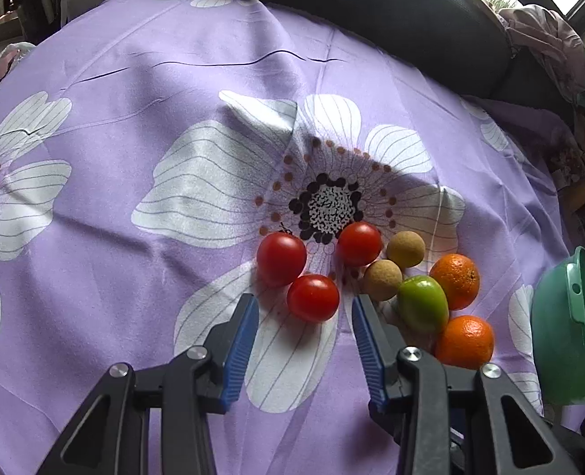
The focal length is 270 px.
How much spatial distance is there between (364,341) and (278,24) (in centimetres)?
35.4

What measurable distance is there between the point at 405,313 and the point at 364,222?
6.5 cm

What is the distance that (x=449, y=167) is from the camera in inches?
10.02

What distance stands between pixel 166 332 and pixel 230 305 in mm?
39

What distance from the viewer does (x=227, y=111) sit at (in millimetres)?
161

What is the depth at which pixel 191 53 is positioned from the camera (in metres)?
0.218

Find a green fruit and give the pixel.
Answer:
(423, 303)

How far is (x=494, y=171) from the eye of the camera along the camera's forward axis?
30.5cm

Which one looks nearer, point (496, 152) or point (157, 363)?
point (157, 363)

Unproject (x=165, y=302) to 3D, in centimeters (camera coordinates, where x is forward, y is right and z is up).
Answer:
(11.4, -5.9, -3.0)

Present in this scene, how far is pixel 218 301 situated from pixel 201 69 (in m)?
0.205

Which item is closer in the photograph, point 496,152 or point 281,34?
point 281,34

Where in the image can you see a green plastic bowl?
[574,329]

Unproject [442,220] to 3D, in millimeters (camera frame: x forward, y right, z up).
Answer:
(200, 123, 13)

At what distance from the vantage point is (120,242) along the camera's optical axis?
11.6 cm

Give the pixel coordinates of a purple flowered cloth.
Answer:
[131, 129]

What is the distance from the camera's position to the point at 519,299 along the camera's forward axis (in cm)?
17.8

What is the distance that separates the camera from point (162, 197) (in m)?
0.130

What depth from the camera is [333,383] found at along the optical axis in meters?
0.140

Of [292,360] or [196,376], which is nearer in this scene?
[196,376]
